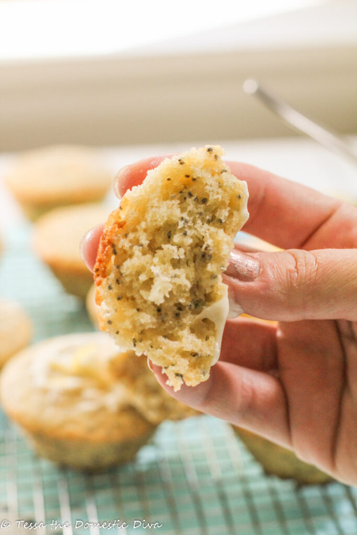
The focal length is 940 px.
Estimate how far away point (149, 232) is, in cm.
27.6
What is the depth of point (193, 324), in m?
0.281
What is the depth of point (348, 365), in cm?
33.5
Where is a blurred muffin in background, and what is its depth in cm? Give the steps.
Position in the image: (57, 178)
Edge pixels: (8, 185), (111, 173)
Apparent size = sqrt((111 - 8)^2 + (185 - 173)^2) = 104 px
True size ≈ 6.2 cm
Distance from the camera = focal length * true size / apparent size = 940 * 6.2 / 104 = 56.0 cm
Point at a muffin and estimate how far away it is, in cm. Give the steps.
Position in the image: (171, 263)
Edge pixels: (169, 383), (191, 150)
Apparent size = sqrt((191 - 169)^2 + (383 - 150)^2) = 234 px
True size ≈ 6.9 cm
Distance from the camera = focal length * true size / apparent size = 940 * 6.9 / 234 = 27.7 cm
